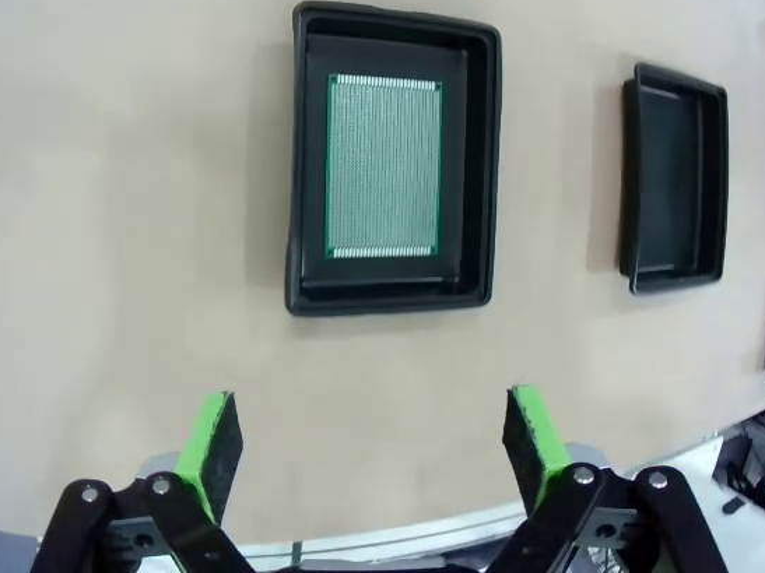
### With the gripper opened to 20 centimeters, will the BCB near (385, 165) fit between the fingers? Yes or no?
Yes.

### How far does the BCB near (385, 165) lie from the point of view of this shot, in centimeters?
~33.4 centimeters.

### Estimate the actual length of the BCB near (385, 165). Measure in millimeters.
~122 millimeters.

